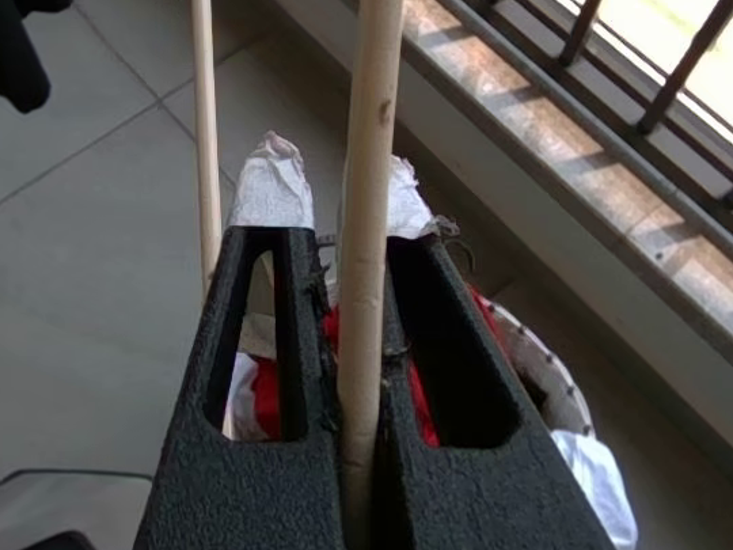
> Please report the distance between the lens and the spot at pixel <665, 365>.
Maybe 118.4 centimetres.
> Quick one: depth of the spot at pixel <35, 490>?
Somewhere near 95.3 centimetres.
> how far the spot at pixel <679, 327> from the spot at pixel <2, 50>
About 81.7 centimetres apart.
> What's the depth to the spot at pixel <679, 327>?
Around 110.4 centimetres.
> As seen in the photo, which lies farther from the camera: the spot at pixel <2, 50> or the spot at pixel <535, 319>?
The more distant is the spot at pixel <535, 319>.
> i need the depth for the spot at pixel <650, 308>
That's 112.6 centimetres.
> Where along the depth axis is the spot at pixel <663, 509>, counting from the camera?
I'd estimate 122.9 centimetres.
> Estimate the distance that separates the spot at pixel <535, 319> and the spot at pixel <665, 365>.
That's roughly 19.3 centimetres.
